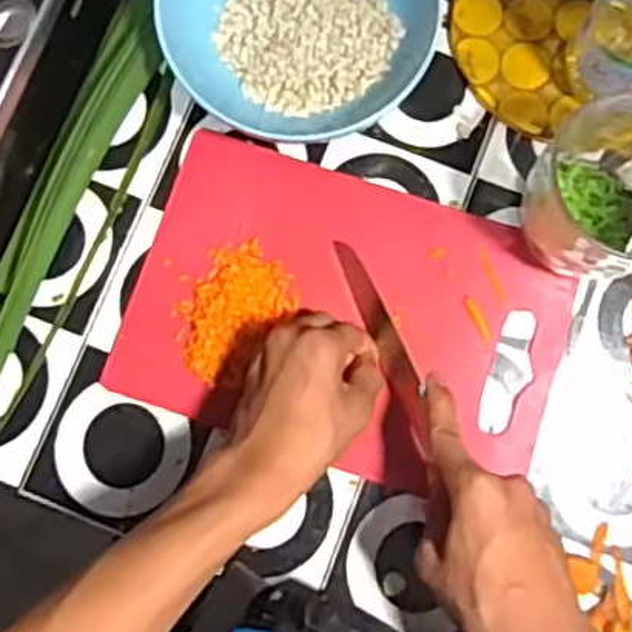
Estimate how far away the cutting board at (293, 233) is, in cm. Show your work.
Edge pixels: (145, 256), (549, 392)
Physical size ≈ 27.8 cm
Size in pixels = √((549 - 145)² + (392 - 256)²) = 426 px
Focal length ≈ 860 px
Depth = focal length · physical size / size in pixels = 860 · 27.8 / 426 = 56.1 cm
